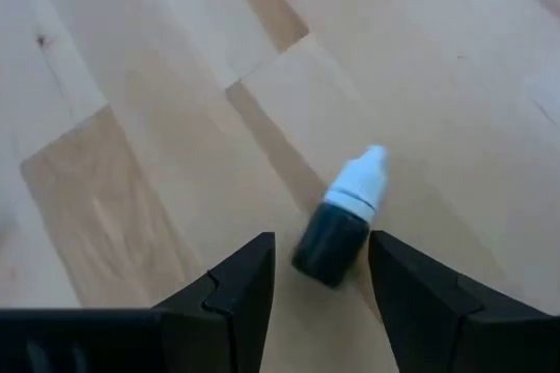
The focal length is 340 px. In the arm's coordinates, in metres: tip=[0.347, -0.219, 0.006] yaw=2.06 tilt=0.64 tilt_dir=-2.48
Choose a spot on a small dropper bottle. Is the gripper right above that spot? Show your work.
Small dropper bottle: pixel (331, 242)
Where the gripper would land: (324, 248)
Gap right in the image: about 0.003 m
Gap up in the image: about 0.001 m
Image right, in the arm's axes = (cos(yaw), sin(yaw)) = (cos(2.06), sin(2.06)) = (-0.470, 0.883)
Image up, in the arm's axes = (-sin(yaw), cos(yaw)) = (-0.883, -0.470)
Move = gap right * image right + gap up * image up = 0.003 * (-0.470, 0.883) + 0.001 * (-0.883, -0.470) = (-0.002, 0.002) m
Goal = tip + move = (0.347, -0.219) + (-0.002, 0.002) = (0.345, -0.217) m
Distance to move = sqrt((-0.002)^2 + 0.002^2) = 0.003 m
Lined up (within 0.02 m)? 0.003 < 0.02, so yes
